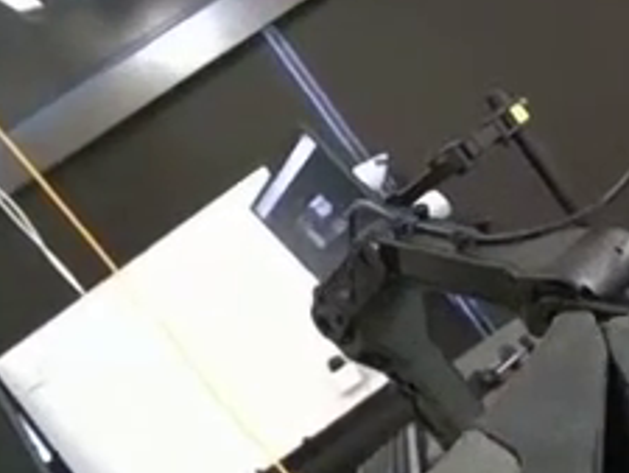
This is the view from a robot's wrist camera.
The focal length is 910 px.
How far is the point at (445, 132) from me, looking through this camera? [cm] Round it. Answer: Somewhere near 333 centimeters.
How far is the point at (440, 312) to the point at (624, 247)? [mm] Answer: I get 301 millimeters.
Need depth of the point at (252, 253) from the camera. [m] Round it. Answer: It's about 3.35 meters away.
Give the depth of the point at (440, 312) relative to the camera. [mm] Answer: Around 818 millimeters.
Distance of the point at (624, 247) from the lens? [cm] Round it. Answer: Around 53 centimeters.
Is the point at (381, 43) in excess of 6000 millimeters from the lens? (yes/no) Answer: No
